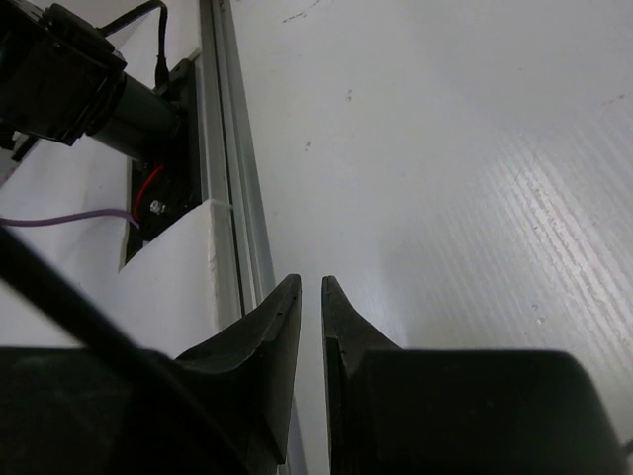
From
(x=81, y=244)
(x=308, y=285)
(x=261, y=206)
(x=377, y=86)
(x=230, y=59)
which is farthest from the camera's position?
(x=81, y=244)

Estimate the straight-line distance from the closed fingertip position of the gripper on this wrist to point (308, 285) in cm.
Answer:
6.5

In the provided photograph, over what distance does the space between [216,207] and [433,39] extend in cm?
18.3

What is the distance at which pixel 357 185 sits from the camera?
217 mm

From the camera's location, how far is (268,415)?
77 mm

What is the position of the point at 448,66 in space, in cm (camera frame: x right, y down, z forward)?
(6.7, -9.1, 20.8)

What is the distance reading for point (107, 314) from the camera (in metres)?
0.328

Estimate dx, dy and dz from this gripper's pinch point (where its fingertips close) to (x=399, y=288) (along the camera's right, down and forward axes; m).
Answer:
(0.040, 0.006, 0.031)

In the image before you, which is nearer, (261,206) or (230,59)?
(261,206)

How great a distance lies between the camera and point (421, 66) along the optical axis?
0.721ft

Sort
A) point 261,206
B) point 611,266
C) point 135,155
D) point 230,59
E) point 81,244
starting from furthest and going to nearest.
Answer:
point 81,244, point 230,59, point 135,155, point 261,206, point 611,266

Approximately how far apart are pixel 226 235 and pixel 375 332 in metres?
0.208

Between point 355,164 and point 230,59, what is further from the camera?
point 230,59

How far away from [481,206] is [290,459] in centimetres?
14.8

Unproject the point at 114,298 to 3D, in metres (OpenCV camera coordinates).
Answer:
(-0.181, 0.055, 0.330)

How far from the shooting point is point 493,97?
18.6 centimetres

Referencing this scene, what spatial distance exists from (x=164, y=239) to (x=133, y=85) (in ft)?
0.420

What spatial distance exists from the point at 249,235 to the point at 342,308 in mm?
169

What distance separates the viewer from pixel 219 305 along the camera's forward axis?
245 mm

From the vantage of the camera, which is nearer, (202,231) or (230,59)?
(202,231)

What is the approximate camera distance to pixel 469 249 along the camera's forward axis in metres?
0.167

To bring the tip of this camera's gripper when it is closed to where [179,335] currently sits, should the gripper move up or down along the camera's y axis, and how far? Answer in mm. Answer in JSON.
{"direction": "down", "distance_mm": 48}

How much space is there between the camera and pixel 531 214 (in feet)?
0.514

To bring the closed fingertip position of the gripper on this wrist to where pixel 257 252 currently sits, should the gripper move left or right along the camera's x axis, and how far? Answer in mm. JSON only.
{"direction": "left", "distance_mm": 38}

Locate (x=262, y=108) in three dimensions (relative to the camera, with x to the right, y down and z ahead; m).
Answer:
(-0.049, -0.099, 0.303)

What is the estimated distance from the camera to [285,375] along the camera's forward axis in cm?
10.4

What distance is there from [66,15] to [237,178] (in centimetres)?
15.2
